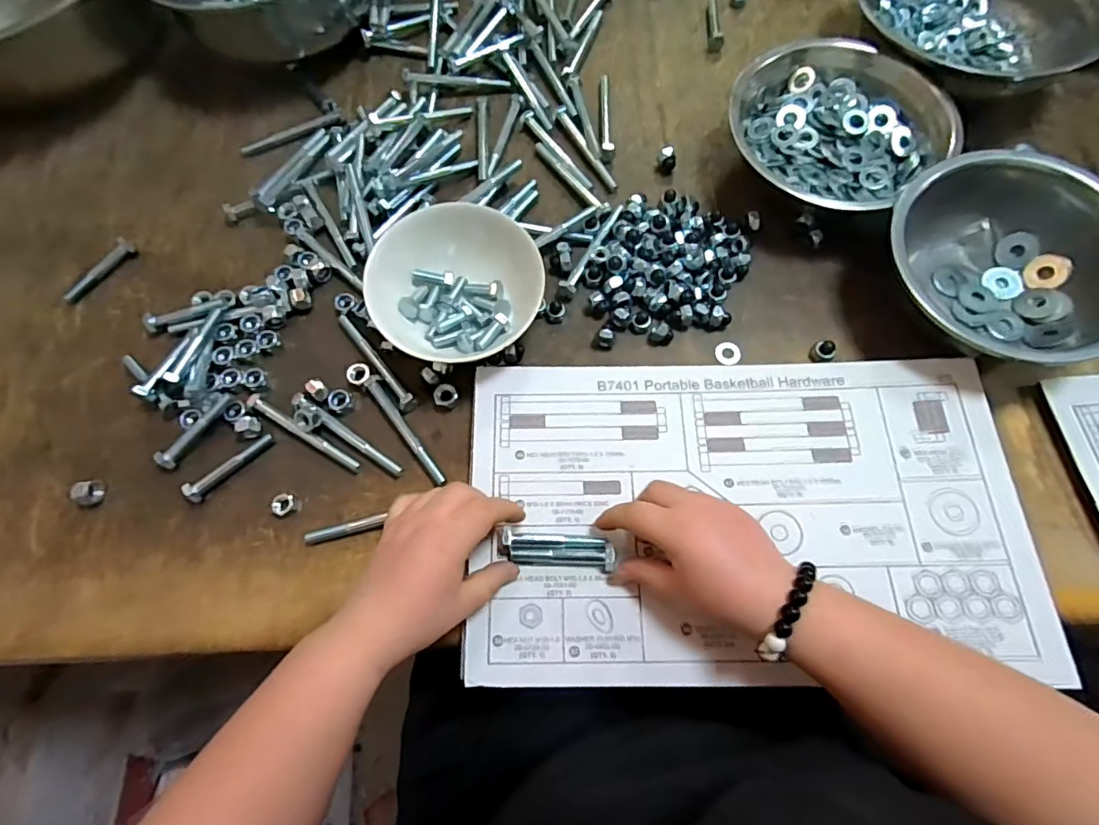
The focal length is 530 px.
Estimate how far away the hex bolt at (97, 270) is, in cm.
47.2
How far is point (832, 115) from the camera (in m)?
0.44
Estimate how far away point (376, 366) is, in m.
0.43
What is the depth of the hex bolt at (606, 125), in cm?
52.0
